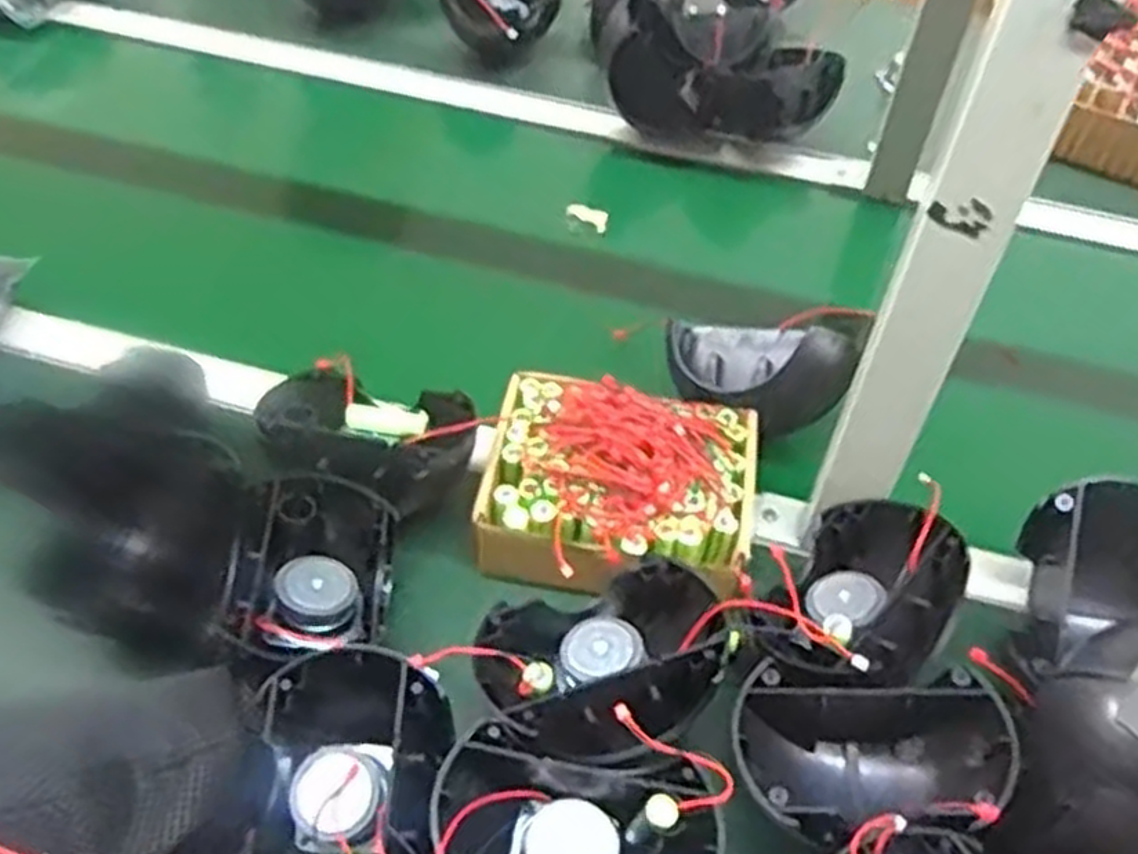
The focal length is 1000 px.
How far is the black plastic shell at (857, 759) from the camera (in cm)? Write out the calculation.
Edge pixels: (733, 755), (1019, 755)
Real size ≈ 15.0 cm
Size in pixels = 1019 − 733 = 286 px
Depth = focal length × real size ÷ size in pixels = 1000 × 15.0 ÷ 286 = 52.4 cm
